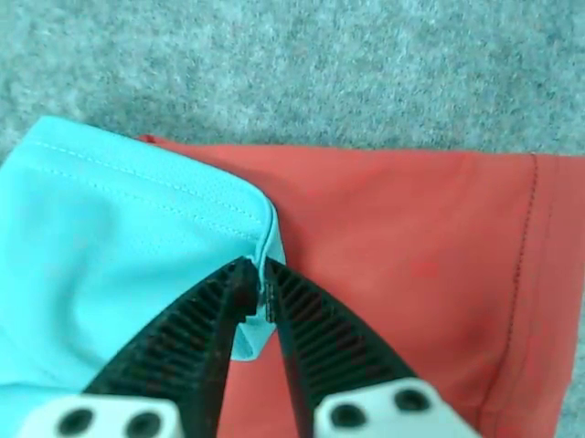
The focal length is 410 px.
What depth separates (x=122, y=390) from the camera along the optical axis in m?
0.08

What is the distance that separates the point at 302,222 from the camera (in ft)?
0.48

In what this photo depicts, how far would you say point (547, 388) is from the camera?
0.15 m

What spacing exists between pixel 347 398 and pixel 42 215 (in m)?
0.11

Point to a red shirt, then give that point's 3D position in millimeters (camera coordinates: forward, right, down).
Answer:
[412,255], at (147, 44, 15)

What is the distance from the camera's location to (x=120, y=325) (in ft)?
0.45

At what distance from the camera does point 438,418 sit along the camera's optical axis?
0.239 feet

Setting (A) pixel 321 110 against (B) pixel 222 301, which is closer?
(B) pixel 222 301

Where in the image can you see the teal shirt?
(120, 228)

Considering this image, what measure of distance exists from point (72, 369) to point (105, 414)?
77mm

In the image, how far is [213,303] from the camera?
11.0 centimetres

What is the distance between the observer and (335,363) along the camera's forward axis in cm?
9.0

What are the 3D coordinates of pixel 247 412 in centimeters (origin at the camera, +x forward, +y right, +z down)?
(15.0, -1.4, 7.2)

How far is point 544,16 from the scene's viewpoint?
153mm

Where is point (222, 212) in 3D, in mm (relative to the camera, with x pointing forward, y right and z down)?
(135, -21, 0)

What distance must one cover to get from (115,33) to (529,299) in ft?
0.56

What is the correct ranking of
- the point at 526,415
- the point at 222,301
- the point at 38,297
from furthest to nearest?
the point at 526,415
the point at 38,297
the point at 222,301

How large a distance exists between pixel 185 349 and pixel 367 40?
11.9 cm
